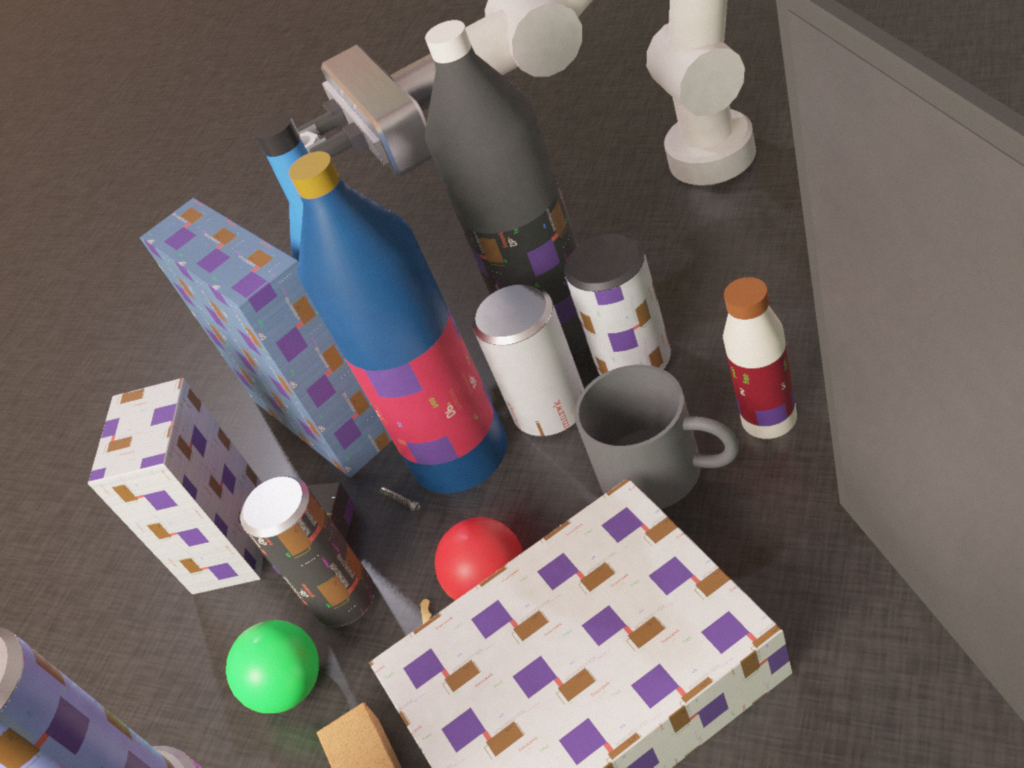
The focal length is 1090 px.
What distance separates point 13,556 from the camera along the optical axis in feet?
3.33

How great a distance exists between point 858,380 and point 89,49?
5.251ft

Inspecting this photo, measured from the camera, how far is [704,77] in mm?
997

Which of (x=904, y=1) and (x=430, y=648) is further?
(x=904, y=1)

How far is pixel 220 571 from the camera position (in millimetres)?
896

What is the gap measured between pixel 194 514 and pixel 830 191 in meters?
0.57

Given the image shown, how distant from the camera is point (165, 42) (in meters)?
1.70

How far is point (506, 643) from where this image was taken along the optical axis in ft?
2.39

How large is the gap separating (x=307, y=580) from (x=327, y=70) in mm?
457

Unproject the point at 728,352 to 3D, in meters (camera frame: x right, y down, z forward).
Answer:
(0.160, -0.023, 0.803)

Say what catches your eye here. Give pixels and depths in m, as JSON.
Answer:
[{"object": "bottle", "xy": [758, 360], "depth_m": 0.789}, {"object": "bolt", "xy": [402, 499], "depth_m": 0.912}]

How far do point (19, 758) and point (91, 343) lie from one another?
84.5 centimetres

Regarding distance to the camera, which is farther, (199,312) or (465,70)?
(199,312)

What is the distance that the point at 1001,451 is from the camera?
0.43 m

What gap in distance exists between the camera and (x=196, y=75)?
158.9cm

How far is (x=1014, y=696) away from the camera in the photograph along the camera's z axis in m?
0.54

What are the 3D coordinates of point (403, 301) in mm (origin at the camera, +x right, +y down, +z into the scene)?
(-77, -58, 767)

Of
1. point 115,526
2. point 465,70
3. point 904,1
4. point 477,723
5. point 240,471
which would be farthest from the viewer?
point 904,1
